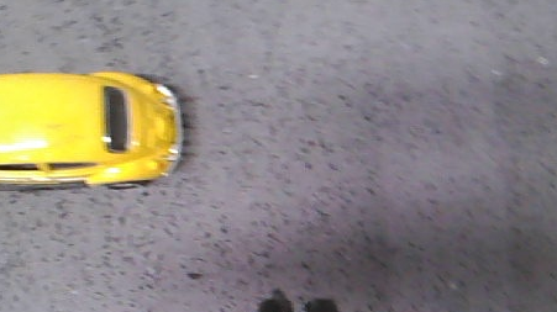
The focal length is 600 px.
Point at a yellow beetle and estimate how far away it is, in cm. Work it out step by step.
Location: (21, 130)
Edges: (39, 74), (39, 186)
Apparent size = 186 - 74 = 112 px
Actual size ≈ 4.7 cm
Depth = focal length * actual size / apparent size = 600 * 4.7 / 112 = 25.2 cm
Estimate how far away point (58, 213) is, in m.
0.26
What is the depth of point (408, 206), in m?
0.29
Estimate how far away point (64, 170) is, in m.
0.24
